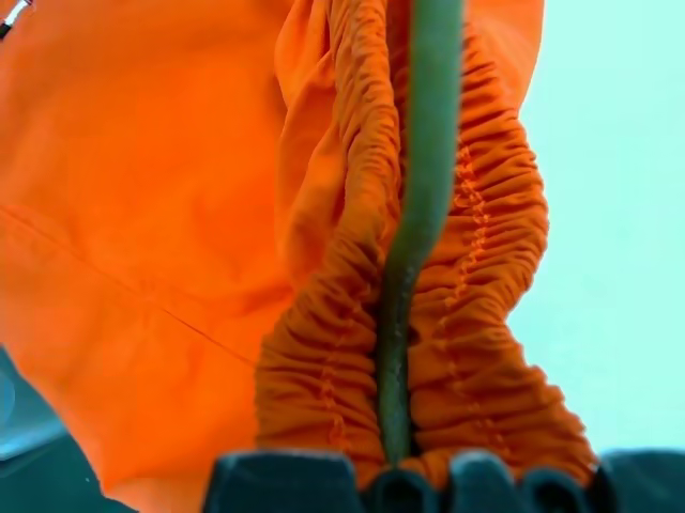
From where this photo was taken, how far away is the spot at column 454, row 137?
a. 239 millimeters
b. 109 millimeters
b
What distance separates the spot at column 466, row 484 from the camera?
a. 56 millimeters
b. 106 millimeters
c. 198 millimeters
a
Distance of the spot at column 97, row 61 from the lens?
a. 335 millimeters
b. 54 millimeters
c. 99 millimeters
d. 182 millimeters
d
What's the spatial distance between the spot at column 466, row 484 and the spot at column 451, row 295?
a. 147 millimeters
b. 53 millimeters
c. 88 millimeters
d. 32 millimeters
b
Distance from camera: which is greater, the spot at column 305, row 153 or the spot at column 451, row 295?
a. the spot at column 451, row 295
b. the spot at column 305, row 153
b
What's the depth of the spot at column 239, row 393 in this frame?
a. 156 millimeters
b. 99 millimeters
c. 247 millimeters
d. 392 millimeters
a
